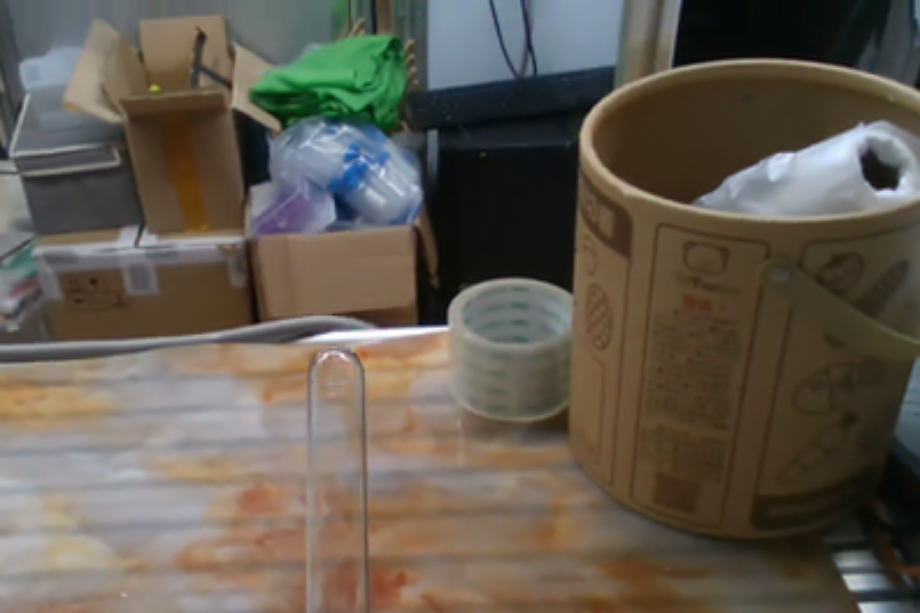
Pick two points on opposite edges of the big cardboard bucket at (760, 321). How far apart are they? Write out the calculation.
Actual size ≈ 28.4 cm
Edge pixels: (755, 538), (778, 60)
Size in the image = √((778 − 755)² + (538 − 60)²) = 479 px
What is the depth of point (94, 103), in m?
2.053
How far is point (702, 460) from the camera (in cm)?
60.5
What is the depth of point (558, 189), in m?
2.141
